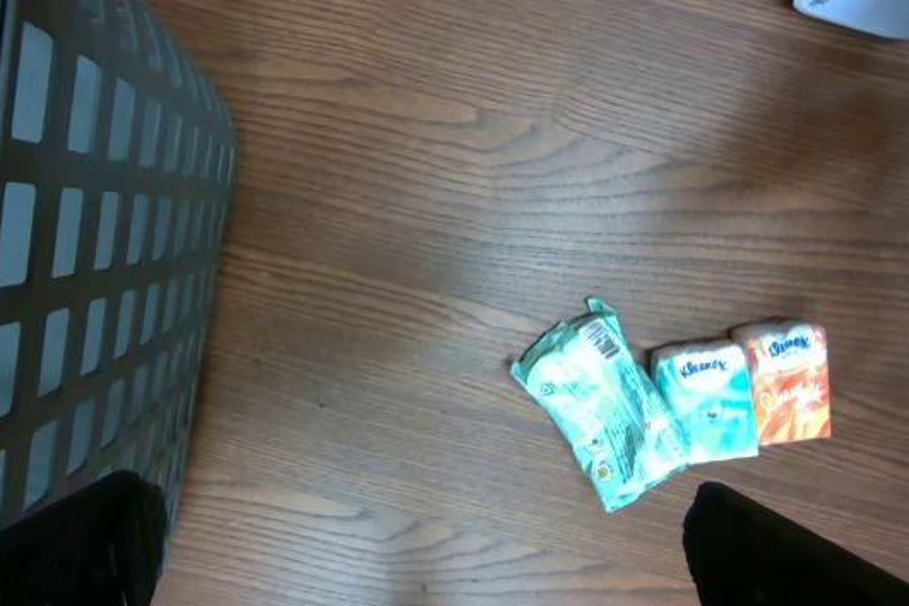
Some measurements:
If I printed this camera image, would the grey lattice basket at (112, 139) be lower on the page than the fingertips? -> no
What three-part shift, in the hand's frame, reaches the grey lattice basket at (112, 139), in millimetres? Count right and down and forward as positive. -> -97, -44, +110
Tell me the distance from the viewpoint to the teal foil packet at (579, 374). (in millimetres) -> 357
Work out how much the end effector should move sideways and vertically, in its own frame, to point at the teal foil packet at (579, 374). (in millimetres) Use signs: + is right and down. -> +102, +122
